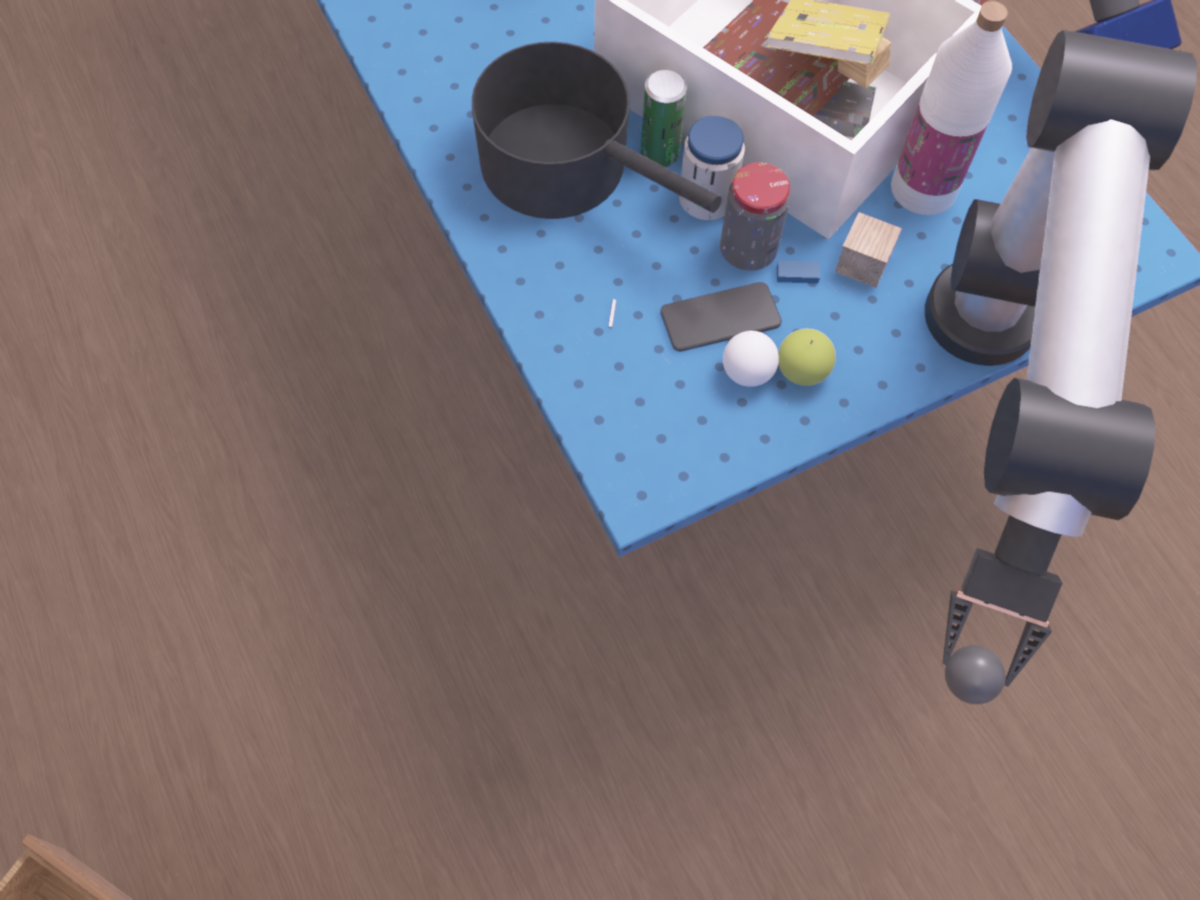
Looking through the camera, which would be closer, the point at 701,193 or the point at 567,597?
the point at 701,193

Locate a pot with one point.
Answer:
[559,125]

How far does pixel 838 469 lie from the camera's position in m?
2.174

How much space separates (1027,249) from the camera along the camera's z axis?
1355mm

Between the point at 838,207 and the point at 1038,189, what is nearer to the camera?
the point at 1038,189

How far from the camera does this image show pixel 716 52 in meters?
1.667

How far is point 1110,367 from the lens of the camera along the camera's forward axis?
43.81 inches

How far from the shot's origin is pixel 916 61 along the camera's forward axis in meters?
1.693

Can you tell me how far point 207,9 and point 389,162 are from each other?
1.898ft

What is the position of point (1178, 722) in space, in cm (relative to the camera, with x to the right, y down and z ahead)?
(92.5, 43.6, 198.5)

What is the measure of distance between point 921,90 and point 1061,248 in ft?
1.566

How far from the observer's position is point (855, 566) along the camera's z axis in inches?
82.46

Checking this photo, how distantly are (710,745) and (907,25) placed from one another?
1.101 metres

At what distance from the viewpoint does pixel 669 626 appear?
2043mm

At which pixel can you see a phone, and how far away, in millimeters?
[720,316], 1553 millimeters

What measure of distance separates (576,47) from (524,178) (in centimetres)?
19.9

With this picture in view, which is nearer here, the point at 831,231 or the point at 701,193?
the point at 701,193

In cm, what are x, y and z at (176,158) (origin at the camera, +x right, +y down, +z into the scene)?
(-83.8, -57.7, 245.5)

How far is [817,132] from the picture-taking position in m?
1.481
